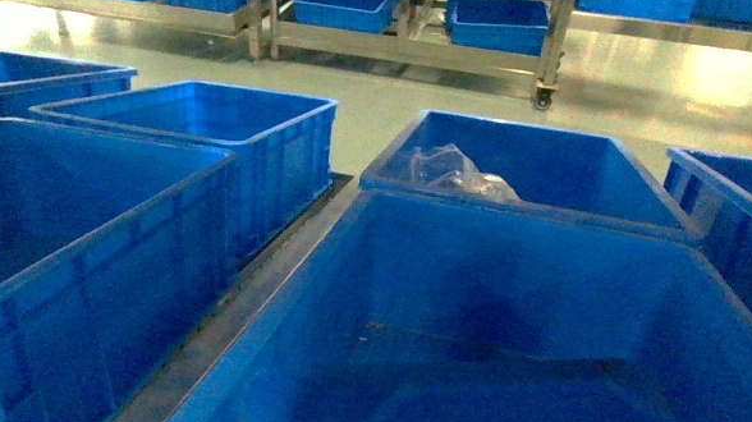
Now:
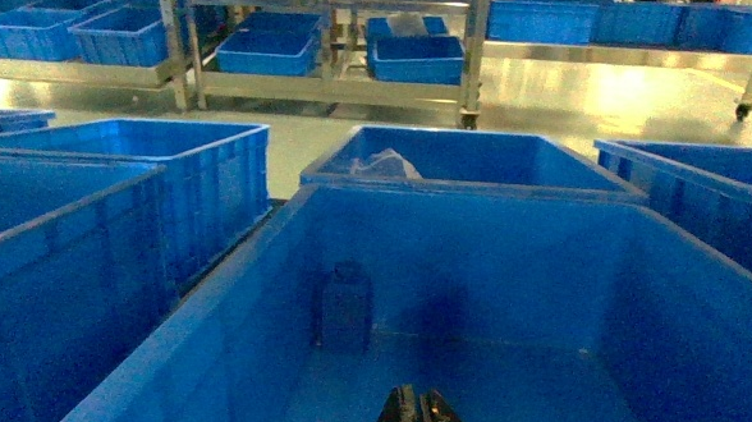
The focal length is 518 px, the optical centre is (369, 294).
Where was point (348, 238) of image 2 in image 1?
[399, 242]
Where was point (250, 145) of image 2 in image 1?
[317, 122]
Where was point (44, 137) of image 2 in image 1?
[127, 101]
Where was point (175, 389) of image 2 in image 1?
[233, 411]
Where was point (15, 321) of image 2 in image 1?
[101, 304]
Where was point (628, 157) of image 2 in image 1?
[699, 177]
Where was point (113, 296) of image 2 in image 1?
[181, 276]
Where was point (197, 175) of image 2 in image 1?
[264, 157]
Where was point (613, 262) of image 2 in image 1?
[655, 299]
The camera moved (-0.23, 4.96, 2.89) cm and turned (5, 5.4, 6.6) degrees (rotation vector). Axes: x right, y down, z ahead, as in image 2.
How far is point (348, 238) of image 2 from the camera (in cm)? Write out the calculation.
In image 1: (399, 242)
Lens distortion: small
With the camera's turn undone = (399, 242) rotated by (-5, -5.4, -6.6) degrees = (347, 287)
Shift in y = 287 − 238 = 49 px
Pixels from centre = 287 − 294 = -7 px
Depth = (focal length × move down − pixels from centre × move ahead) / shift = (518 × 4.96 − (-7) × 2.89) / 49 = (2569.28 − (-20.23)) / 49 = 2589.51 / 49 = 52.8 cm
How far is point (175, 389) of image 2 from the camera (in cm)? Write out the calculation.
In image 1: (233, 411)
Lens distortion: small
With the camera's turn undone = (233, 411) rotated by (-5, -5.4, -6.6) degrees = (193, 483)
Shift in y = 483 − 389 = 94 px
Pixels from centre = 483 − 294 = 189 px
Depth = (focal length × move down − pixels from centre × move ahead) / shift = (518 × 4.96 − 189 × 2.89) / 94 = (2569.28 − 546.21) / 94 = 2023.07 / 94 = 21.5 cm
